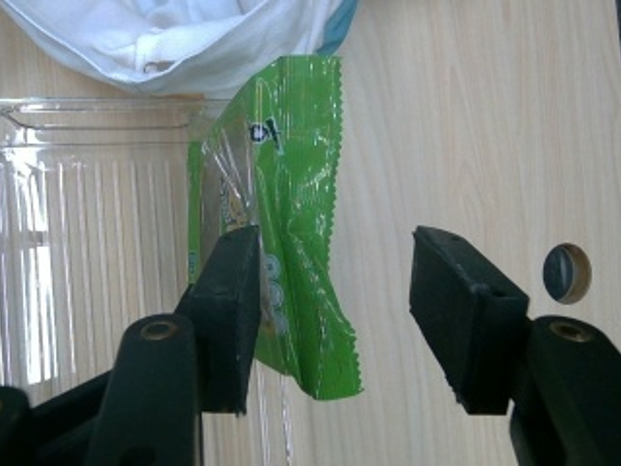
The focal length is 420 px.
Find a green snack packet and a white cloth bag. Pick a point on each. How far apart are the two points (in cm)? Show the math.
Green snack packet: pixel (264, 158), depth ≈ 14.6 cm
White cloth bag: pixel (154, 45), depth ≈ 19.9 cm
Difference in the image plane ≈ 8.5 cm
Depth difference = 19.9 - 14.6 = 5.3 cm
Total distance = √(difference in the image plane² + depth difference²) = √(8.5² + 5.3²) = 10.0 cm
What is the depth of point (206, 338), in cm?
7.2
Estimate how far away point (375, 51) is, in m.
0.307
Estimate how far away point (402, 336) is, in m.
0.303
